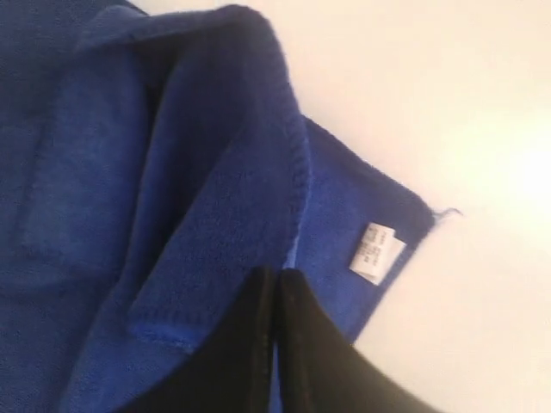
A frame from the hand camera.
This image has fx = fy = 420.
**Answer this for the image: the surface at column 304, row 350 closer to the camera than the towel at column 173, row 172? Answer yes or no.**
Yes.

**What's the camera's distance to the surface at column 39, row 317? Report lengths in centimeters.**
Around 19.6 centimeters.

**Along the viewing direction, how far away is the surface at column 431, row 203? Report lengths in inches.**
Around 8.6 inches.

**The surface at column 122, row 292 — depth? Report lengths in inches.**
Around 7.7 inches.

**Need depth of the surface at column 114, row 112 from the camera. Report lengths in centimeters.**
Around 18.9 centimeters.

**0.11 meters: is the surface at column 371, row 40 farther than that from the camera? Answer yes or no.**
Yes.

